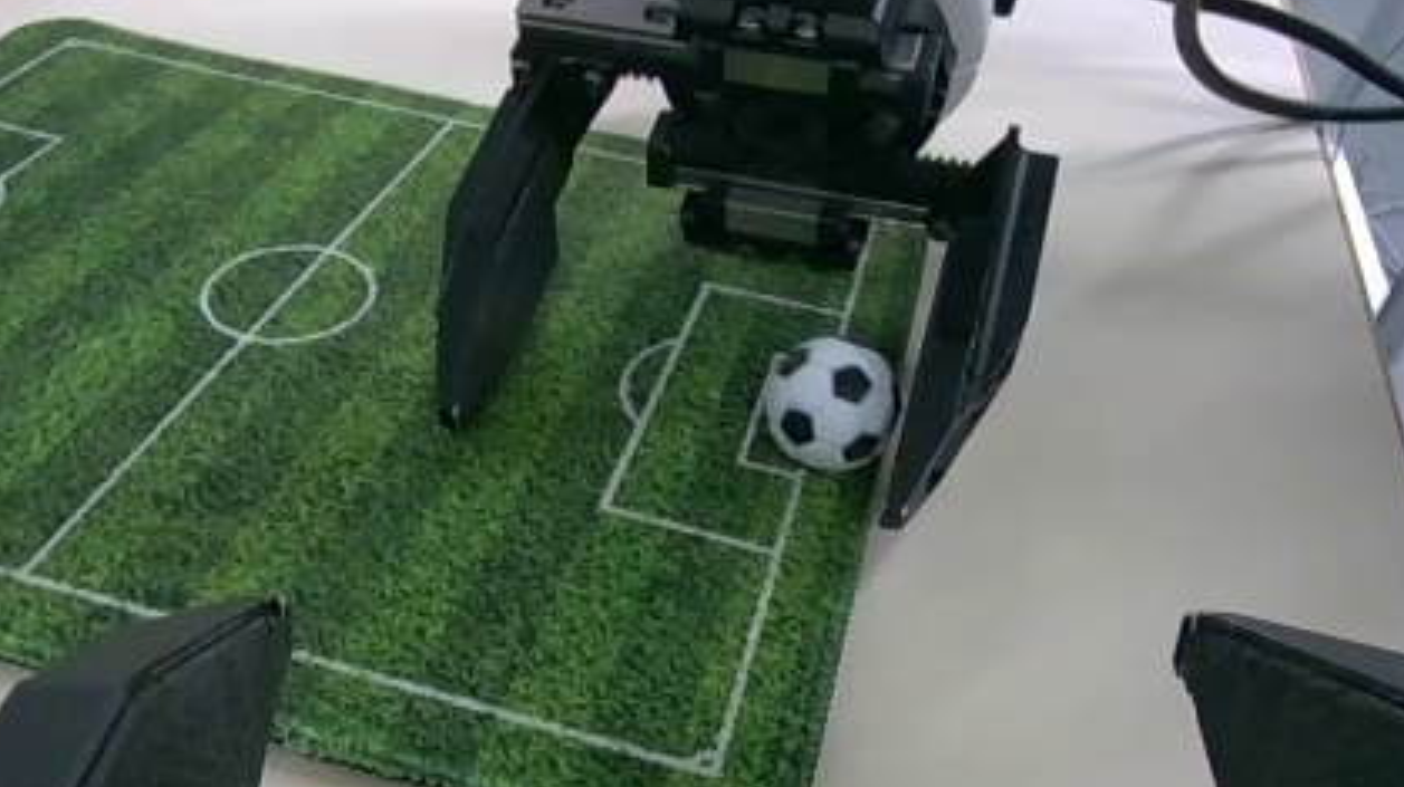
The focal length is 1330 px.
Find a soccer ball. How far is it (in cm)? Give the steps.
Location: (829, 393)
Opposite edges: (831, 339), (831, 470)
Size in pixels = 470 - 339 = 131 px
Physical size ~ 2.2 cm
Depth = focal length * physical size / size in pixels = 1330 * 2.2 / 131 = 22.3 cm
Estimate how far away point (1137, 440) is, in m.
0.24
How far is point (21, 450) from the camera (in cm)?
21.0
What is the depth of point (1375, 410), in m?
0.26
